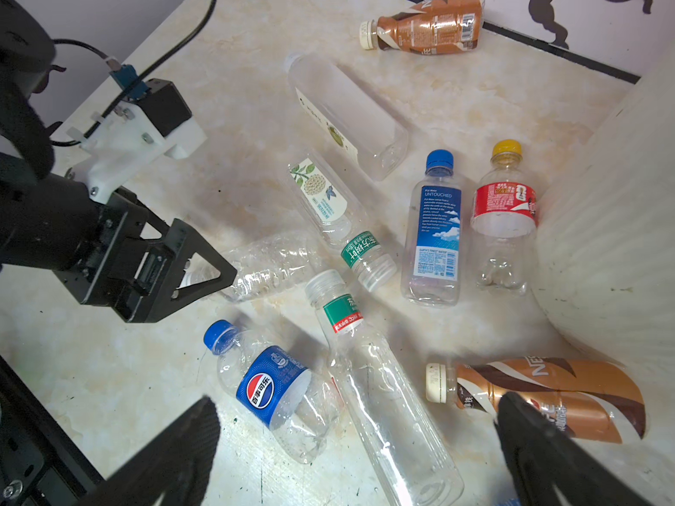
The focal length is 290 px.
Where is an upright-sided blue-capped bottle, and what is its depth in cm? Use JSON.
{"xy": [438, 224], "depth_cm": 28.6}
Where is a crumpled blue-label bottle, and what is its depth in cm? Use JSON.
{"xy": [271, 388], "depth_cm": 25.4}
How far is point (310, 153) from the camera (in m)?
0.33
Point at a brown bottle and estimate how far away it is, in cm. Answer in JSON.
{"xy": [549, 397], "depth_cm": 23.3}
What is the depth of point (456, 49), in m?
0.40
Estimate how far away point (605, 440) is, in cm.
22.9
